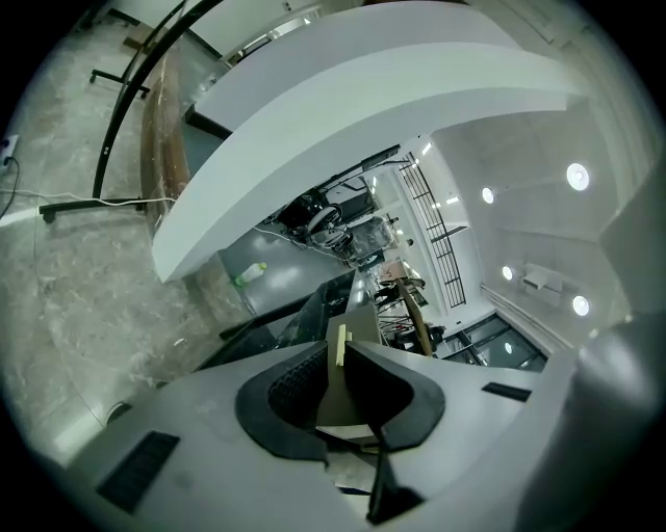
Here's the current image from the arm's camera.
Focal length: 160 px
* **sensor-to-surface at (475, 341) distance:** 14.5 ft
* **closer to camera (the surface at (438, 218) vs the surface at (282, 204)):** the surface at (282, 204)
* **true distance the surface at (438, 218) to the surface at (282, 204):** 23.3 ft
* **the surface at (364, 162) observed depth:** 5.7 ft
